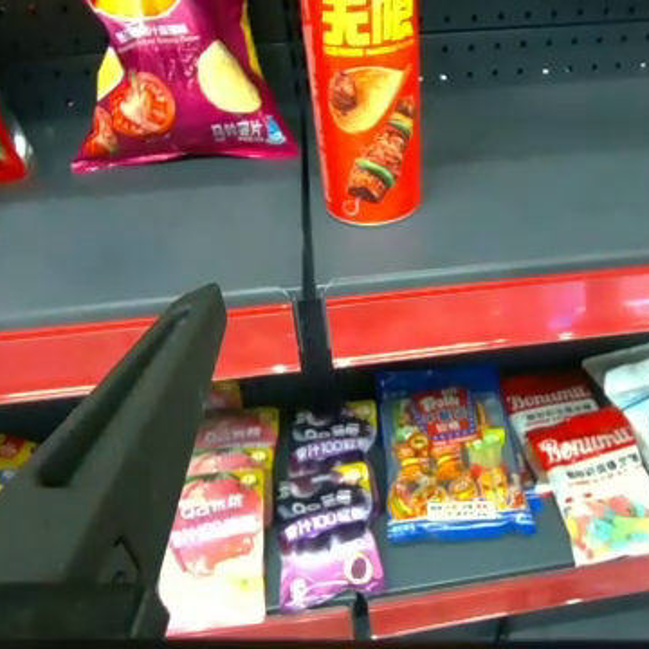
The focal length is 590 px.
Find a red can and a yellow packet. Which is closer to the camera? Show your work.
Red can: pixel (363, 42), depth ≈ 31.2 cm
Yellow packet: pixel (6, 457), depth ≈ 78.3 cm
Depths: 31.2 < 78.3
Closer to the camera: red can
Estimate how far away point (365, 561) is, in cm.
62.1
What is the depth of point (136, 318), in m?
0.318
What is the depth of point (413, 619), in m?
0.635
